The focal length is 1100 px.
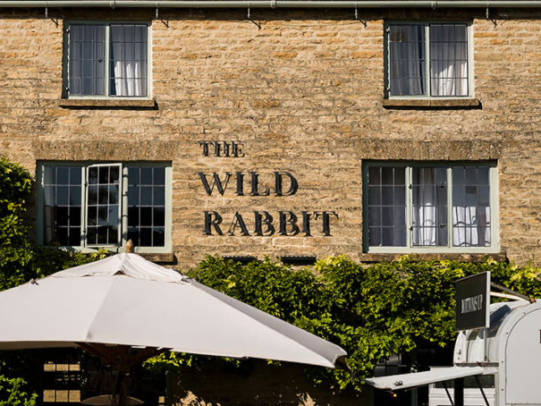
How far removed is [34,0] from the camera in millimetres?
17963

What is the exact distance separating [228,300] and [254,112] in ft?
24.9

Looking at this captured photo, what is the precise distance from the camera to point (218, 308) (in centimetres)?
1020

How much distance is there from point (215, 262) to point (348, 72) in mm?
3883

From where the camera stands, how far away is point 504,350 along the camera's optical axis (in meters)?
12.7

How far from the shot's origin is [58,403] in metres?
17.3

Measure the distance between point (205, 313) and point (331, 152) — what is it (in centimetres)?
842

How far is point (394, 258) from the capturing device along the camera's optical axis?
18003mm

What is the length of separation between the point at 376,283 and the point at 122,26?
601 cm

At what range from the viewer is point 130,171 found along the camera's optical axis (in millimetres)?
18078

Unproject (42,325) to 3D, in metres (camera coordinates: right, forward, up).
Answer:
(-2.01, 9.64, -1.09)

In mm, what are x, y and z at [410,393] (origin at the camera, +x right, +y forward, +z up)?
(2279, 18036, -3105)

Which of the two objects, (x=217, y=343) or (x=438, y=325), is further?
(x=438, y=325)

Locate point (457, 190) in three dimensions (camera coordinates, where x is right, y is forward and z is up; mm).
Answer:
(3086, 18410, 214)

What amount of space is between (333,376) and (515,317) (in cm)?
498

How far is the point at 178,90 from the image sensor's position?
18112 millimetres

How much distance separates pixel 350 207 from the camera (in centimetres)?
1805

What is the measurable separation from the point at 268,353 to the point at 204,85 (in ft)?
30.5

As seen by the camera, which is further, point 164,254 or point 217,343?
point 164,254

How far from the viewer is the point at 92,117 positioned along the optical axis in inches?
709

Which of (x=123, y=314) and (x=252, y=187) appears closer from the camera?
(x=123, y=314)
